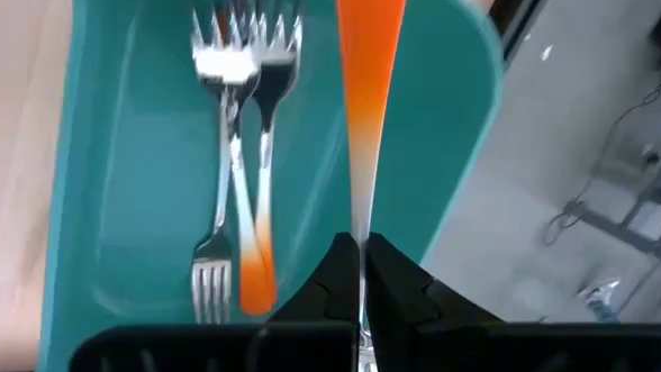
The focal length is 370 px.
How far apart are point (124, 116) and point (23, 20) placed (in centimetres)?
4.5

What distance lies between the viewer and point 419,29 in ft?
0.443

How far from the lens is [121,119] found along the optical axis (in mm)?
157

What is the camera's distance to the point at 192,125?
17.1 centimetres

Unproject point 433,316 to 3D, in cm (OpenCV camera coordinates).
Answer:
(1.7, 2.2, 6.1)

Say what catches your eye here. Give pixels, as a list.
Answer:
- orange-handled utensil [369,47]

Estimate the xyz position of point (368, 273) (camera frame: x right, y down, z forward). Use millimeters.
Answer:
(9, 21, 90)

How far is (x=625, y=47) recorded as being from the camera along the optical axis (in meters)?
1.412

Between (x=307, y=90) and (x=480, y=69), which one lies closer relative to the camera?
(x=480, y=69)

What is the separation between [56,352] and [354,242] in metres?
0.121

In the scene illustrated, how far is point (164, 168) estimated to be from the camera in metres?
0.174

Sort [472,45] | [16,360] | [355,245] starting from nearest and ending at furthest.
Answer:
[355,245] → [472,45] → [16,360]

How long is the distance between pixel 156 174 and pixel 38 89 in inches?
2.18

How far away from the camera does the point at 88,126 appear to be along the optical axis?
143 millimetres

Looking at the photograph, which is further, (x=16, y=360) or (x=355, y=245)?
(x=16, y=360)

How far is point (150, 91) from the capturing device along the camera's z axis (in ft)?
0.514

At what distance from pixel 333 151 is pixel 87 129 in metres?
0.119

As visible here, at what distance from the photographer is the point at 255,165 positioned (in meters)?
0.186
